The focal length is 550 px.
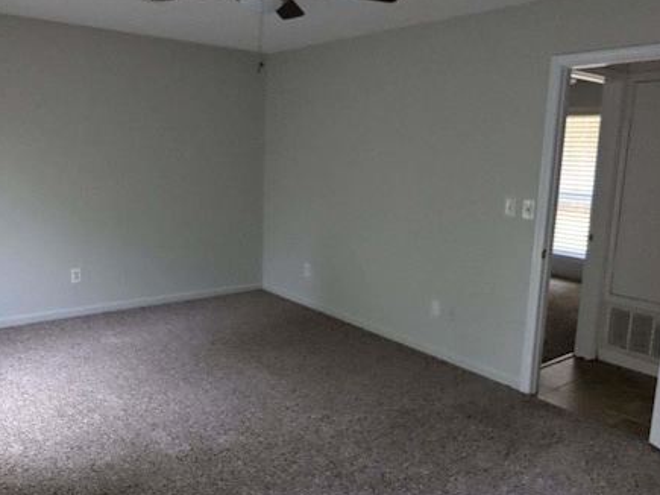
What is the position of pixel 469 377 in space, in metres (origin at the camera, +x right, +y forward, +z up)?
(0.95, 3.79, -0.88)

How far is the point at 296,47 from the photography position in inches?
199

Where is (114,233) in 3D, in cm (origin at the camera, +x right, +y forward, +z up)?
(-191, 483, 13)

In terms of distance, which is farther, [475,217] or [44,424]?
[475,217]

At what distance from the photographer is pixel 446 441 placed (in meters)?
2.92

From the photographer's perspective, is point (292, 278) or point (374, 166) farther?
point (292, 278)

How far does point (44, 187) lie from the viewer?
14.4 feet

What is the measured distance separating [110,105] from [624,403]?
175 inches

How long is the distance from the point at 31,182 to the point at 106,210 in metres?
0.64

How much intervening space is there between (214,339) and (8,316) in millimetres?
1710

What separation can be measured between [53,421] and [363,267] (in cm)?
263

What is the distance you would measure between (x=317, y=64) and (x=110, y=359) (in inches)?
119

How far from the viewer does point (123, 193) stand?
15.8ft

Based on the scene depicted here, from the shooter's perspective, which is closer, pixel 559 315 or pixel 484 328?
pixel 484 328

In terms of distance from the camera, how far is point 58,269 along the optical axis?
4578mm

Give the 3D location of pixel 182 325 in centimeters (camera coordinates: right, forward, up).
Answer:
(-124, 459, -66)

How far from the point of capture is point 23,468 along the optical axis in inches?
98.0

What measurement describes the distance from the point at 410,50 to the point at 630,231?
2.12m

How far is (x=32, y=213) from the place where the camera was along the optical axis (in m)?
4.37

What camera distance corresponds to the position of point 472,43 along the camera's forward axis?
3697 mm

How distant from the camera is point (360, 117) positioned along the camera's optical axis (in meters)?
4.57

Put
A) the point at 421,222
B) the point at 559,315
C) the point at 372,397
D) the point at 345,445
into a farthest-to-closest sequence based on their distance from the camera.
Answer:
the point at 559,315 > the point at 421,222 > the point at 372,397 > the point at 345,445

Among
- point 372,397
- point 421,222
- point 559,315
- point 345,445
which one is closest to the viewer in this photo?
point 345,445
